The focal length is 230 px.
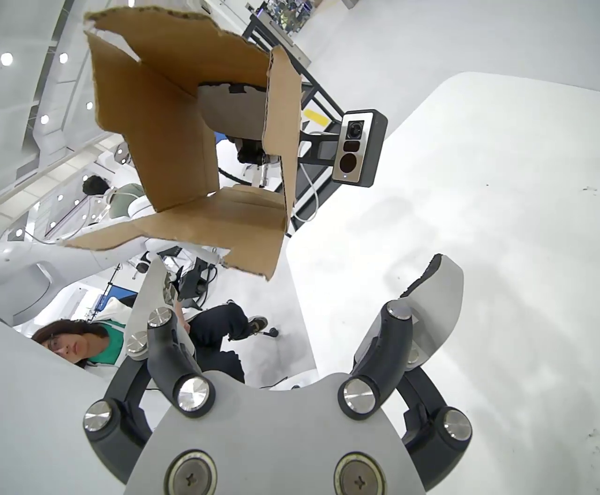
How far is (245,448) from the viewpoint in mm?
50

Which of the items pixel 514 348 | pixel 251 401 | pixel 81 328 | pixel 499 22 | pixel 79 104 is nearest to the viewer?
pixel 251 401

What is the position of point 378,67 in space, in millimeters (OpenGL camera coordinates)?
(924, 1734, -2125)

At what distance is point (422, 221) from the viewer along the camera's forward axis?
0.39m

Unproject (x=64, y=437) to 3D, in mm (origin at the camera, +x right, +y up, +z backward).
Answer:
(-251, -225, -228)

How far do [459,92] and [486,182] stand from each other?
24.5 centimetres

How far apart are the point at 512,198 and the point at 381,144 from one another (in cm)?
24.5

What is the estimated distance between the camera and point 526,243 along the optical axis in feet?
0.84

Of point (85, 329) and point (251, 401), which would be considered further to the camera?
point (85, 329)

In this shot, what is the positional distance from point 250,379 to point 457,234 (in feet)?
5.69

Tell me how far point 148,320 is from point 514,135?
0.51 meters

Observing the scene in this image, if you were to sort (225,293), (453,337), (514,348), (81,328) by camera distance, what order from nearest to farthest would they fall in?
1. (514,348)
2. (453,337)
3. (81,328)
4. (225,293)

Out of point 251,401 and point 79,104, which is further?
point 79,104

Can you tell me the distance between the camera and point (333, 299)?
47.1 centimetres

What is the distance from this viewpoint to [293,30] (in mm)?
4298

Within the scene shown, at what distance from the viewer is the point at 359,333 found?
0.39 metres

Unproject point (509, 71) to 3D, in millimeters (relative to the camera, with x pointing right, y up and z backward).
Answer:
(1217, 916, -1046)

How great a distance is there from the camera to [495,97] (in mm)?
358

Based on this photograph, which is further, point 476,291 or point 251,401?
point 476,291

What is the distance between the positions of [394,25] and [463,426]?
11.205 feet

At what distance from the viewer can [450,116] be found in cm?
42.2

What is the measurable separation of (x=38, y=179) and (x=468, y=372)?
20.106 feet

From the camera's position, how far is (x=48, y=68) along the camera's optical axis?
3.19 metres
